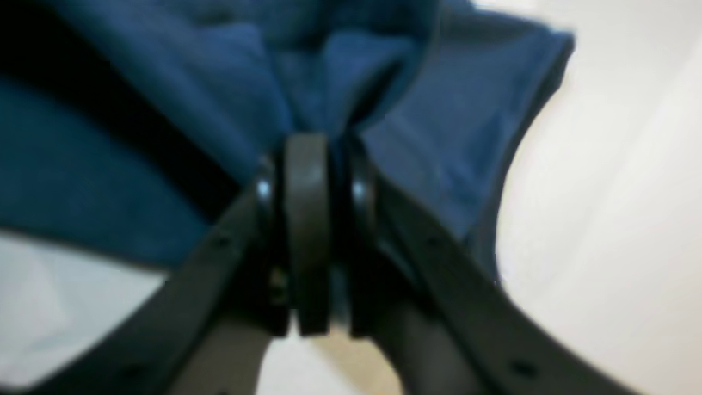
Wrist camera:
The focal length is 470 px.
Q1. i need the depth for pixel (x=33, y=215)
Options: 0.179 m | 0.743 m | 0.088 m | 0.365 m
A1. 0.179 m

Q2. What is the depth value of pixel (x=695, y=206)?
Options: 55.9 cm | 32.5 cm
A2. 32.5 cm

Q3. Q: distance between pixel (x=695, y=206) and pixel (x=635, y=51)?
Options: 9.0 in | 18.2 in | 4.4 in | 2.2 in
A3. 4.4 in

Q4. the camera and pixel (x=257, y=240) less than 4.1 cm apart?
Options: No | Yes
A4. No

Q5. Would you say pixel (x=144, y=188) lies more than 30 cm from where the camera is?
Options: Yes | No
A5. No

